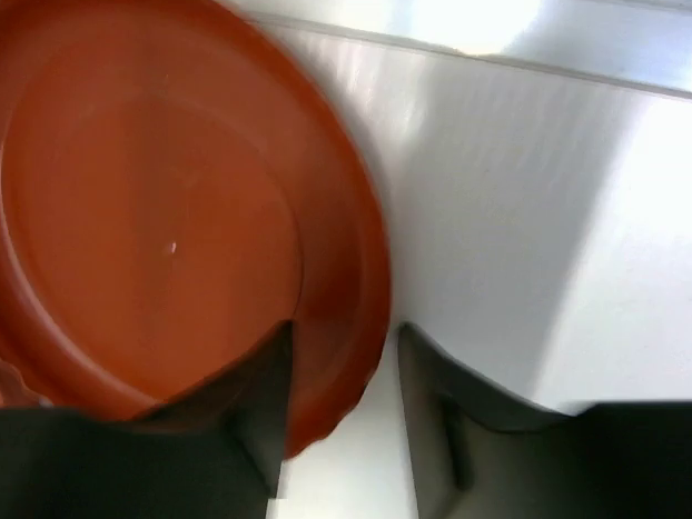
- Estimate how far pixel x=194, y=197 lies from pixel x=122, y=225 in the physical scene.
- 3.0 centimetres
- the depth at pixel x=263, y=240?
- 13.9 centimetres
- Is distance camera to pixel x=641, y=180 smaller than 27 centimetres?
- Yes
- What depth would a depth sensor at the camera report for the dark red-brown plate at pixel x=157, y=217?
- 14.4 centimetres
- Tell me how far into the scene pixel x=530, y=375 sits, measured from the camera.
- 14.2 centimetres
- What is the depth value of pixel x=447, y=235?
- 13.4 centimetres
